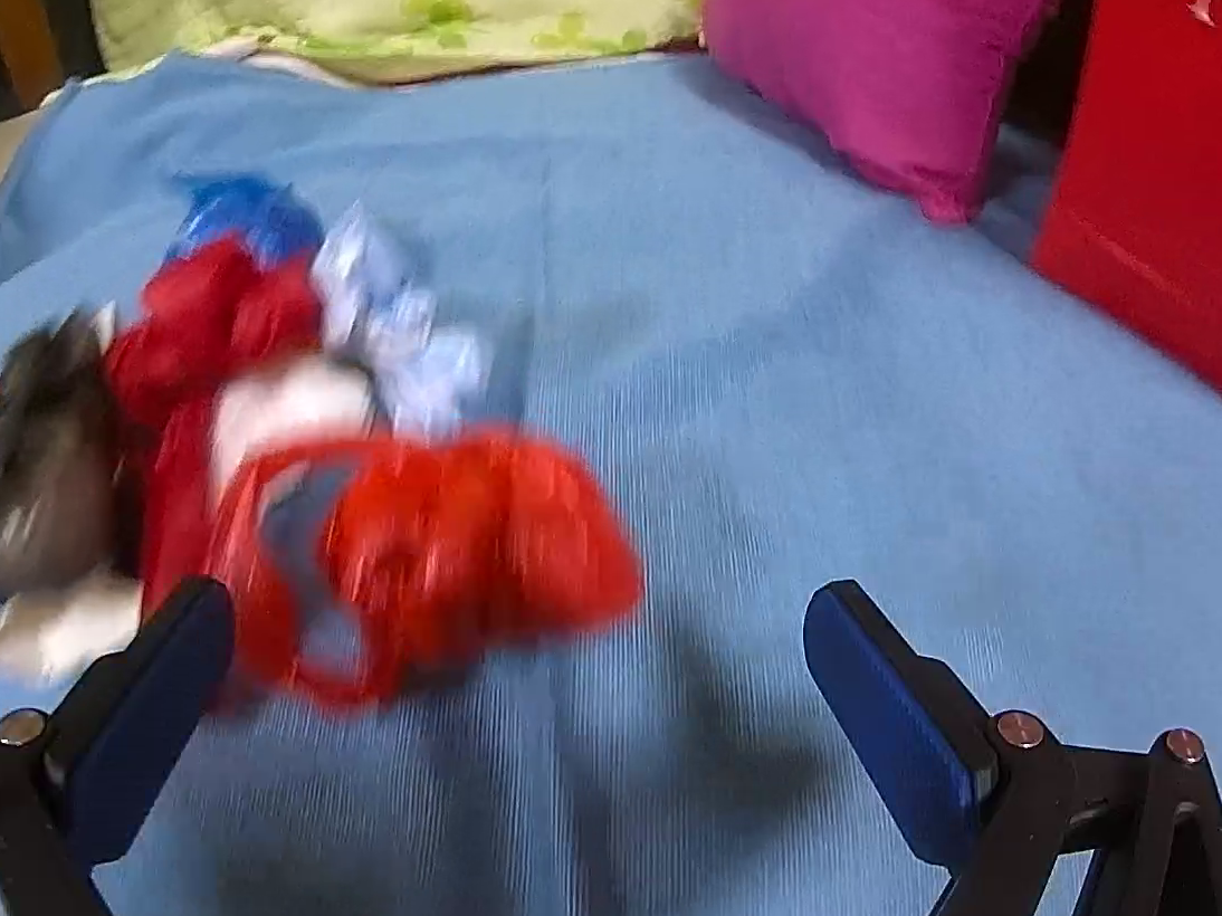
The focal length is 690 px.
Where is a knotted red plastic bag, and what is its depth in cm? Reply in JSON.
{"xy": [468, 546], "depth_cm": 14.7}
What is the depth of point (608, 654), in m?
0.166
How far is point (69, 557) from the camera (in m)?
0.147
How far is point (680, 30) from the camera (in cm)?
67.7
